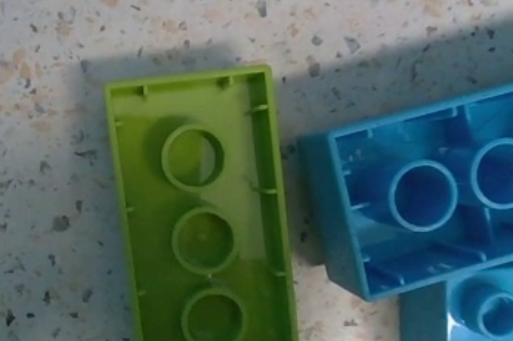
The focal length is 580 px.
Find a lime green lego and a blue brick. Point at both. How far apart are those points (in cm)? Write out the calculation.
Lime green lego: at (194, 138), depth ≈ 11.2 cm
Blue brick: at (460, 186), depth ≈ 10.7 cm
Difference across the image ≈ 5.1 cm
Depth difference = 11.2 - 10.7 = 0.5 cm
Total distance = sqrt(difference across the image^2 + depth difference^2) = sqrt(5.1^2 + 0.5^2) = 5.1 cm
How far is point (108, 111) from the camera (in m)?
0.106
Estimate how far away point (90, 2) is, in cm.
11.7
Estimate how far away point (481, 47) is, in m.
0.125
